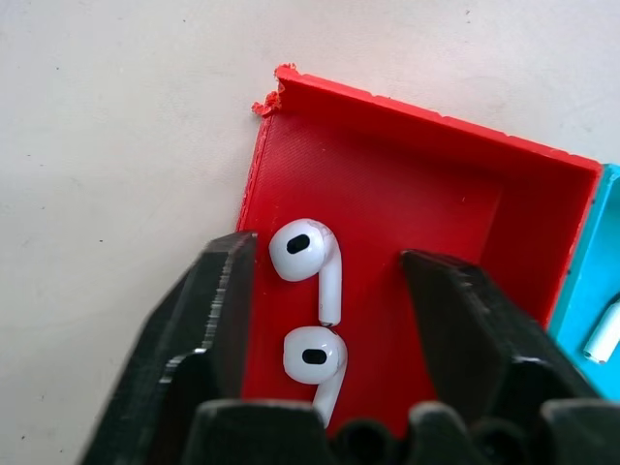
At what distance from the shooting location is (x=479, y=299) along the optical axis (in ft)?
0.226

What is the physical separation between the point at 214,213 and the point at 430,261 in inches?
2.49

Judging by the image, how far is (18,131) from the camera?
4.45 inches

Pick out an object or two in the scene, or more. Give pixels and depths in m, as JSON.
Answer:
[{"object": "red tray", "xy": [407, 165], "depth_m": 0.107}]

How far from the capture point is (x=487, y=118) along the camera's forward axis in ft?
0.371

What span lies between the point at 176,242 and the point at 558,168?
0.102 m

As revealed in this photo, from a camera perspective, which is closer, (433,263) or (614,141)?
(433,263)

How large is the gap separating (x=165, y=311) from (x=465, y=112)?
0.324 ft

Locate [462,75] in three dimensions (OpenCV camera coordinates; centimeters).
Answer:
(4.7, -4.6, 11.2)

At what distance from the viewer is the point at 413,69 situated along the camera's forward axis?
11.2cm

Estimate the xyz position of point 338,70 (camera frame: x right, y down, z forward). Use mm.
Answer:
(10, -47, 111)

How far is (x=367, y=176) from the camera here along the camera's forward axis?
4.19 inches

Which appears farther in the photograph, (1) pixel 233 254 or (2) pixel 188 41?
(2) pixel 188 41

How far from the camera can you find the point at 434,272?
82 millimetres

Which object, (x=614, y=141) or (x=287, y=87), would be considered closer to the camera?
(x=287, y=87)

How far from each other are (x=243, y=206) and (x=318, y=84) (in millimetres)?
44

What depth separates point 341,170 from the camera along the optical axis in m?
0.107

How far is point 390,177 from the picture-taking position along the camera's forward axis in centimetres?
10.7
